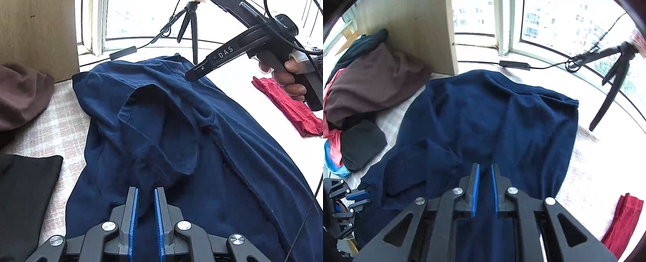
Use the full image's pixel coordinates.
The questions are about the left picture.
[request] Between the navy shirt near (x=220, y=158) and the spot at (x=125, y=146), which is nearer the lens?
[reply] The spot at (x=125, y=146).
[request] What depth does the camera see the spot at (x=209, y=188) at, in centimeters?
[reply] 17.1cm.
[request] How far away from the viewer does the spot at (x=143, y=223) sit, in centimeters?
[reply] 13.4cm.
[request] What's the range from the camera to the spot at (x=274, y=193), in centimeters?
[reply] 16.8cm.
